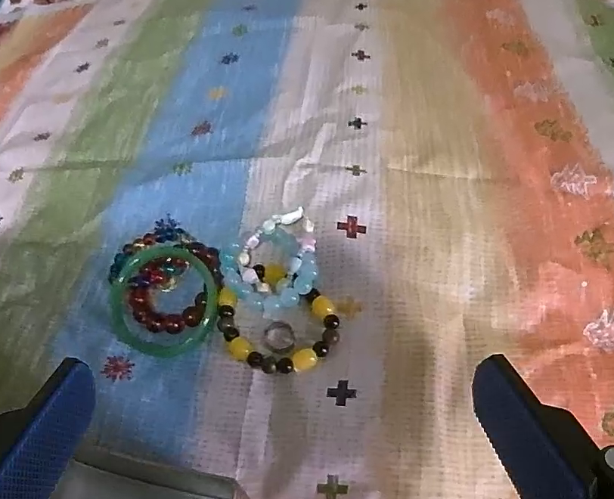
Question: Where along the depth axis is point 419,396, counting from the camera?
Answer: 25.3 centimeters

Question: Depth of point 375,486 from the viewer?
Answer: 22.4 centimeters

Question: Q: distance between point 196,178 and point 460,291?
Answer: 22.2 centimeters

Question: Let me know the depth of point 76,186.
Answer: 38.3 centimeters

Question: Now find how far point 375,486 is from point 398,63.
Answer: 39.0 centimeters

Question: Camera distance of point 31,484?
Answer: 7.2 centimeters

